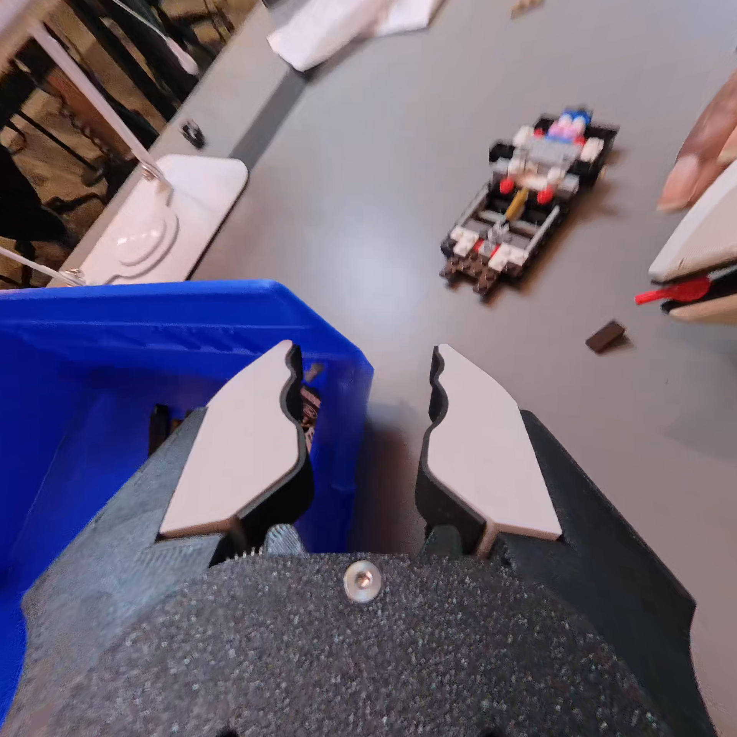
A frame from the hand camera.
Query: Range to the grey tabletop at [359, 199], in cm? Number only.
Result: 25.0
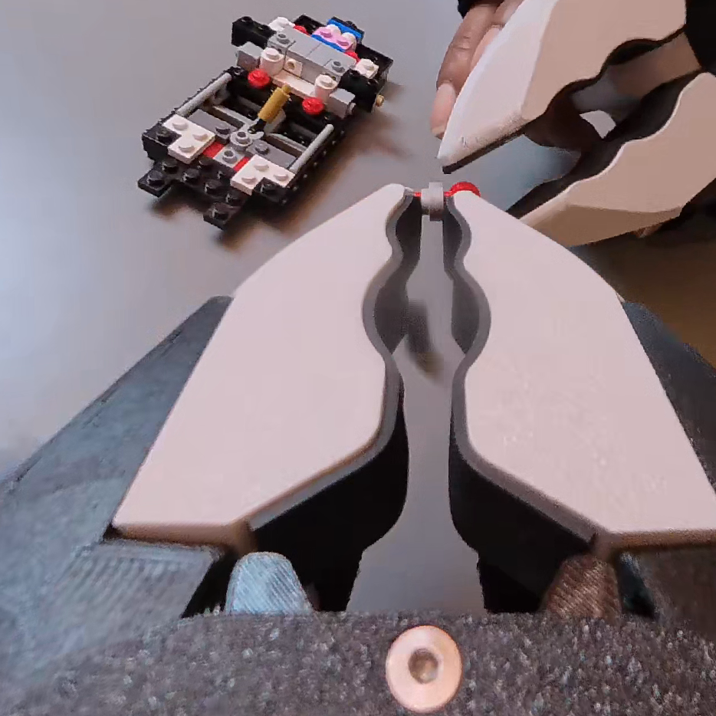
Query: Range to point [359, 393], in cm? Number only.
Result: 8.1
